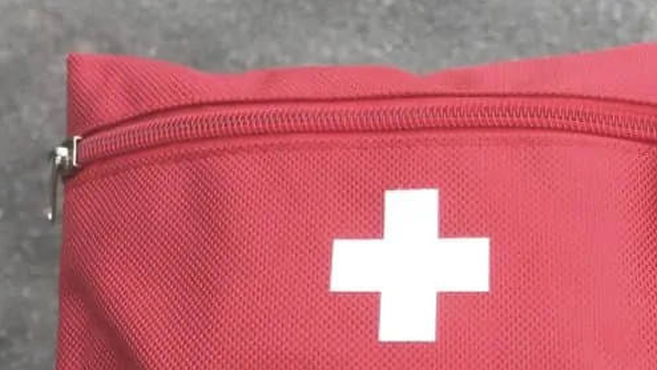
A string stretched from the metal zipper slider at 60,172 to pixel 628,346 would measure 0.149m.
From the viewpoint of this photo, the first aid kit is 0.420m away.
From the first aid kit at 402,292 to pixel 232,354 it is 0.042m.
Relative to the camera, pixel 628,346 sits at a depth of 0.421m.
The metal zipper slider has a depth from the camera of 0.453m.
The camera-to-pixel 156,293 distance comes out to 0.427m.
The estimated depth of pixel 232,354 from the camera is 0.418m.
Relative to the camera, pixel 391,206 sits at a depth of 0.427m.
